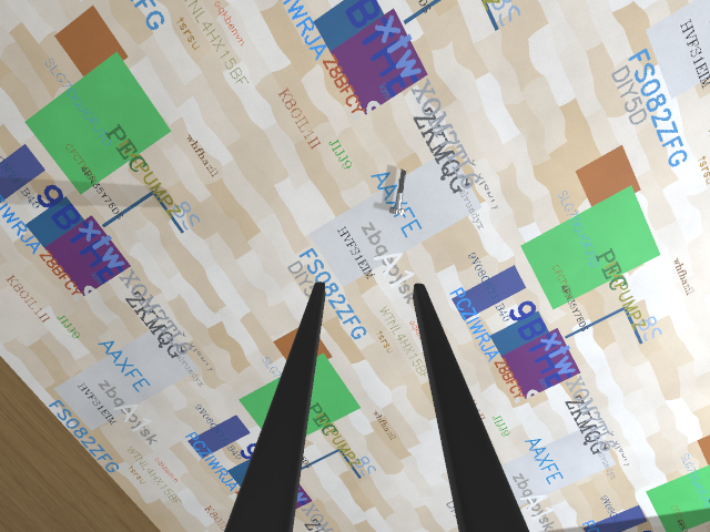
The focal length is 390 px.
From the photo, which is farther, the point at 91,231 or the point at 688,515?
the point at 688,515

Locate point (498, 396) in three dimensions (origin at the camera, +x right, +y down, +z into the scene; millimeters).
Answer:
(101, 91, 271)

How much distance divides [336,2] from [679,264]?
0.259m

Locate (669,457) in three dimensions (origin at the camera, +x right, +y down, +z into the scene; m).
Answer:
(0.228, 0.139, 0.281)

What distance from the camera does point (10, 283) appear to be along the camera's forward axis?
0.845 feet

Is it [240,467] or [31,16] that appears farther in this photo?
[240,467]

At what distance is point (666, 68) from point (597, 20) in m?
0.048

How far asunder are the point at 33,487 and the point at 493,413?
58.59 inches

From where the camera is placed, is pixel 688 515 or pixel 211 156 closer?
pixel 211 156

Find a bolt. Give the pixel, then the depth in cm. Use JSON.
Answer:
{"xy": [399, 196], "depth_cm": 23.0}

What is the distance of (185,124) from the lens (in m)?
0.229

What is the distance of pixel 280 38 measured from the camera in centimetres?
21.6

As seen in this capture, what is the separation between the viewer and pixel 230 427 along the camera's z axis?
283 millimetres

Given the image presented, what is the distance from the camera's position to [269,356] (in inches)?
10.52

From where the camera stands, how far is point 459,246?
244mm

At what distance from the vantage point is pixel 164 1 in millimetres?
212

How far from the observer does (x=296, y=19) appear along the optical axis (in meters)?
0.213

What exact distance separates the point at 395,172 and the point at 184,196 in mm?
131
